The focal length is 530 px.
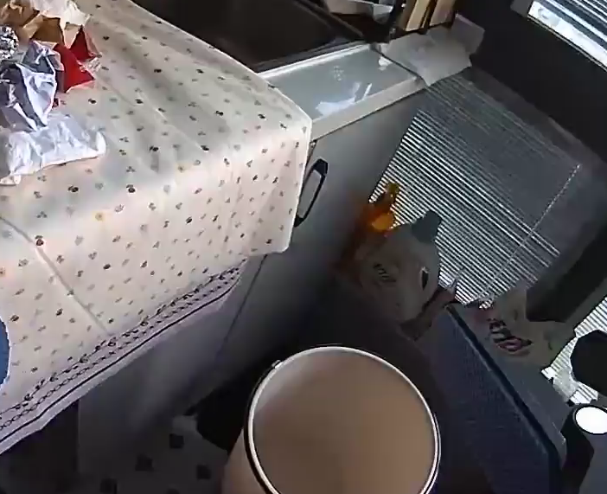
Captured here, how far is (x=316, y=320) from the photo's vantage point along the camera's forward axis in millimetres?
1307

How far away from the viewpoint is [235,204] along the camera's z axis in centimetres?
52.9

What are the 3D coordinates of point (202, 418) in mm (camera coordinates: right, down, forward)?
(-233, 427, 1251)

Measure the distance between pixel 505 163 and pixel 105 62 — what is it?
0.78 meters

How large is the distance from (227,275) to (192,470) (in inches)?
28.30

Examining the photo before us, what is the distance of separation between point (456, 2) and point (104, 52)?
2.053 feet

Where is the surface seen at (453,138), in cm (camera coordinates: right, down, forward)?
(30.9, -20.9, 103.7)

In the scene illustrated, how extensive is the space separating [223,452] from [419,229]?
2.280ft

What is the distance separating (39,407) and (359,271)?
0.80 m

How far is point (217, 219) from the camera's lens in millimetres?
516

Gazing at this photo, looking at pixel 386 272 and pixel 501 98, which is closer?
pixel 501 98

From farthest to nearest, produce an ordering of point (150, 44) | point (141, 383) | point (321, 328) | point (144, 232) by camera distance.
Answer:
point (321, 328)
point (141, 383)
point (150, 44)
point (144, 232)

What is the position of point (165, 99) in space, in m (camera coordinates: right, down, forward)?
(-0.135, -0.144, 0.496)

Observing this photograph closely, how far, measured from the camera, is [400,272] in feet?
3.64

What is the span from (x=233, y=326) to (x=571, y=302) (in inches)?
27.16

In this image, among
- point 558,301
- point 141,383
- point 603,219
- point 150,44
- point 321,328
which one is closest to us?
point 150,44

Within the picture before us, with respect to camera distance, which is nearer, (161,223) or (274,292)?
(161,223)

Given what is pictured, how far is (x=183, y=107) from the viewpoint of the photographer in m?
0.49

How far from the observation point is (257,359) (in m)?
1.29

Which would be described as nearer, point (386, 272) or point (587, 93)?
point (587, 93)

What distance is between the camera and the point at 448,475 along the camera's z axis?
1.25 meters

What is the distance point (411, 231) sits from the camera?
107.0 centimetres

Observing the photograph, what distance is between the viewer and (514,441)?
0.09 m
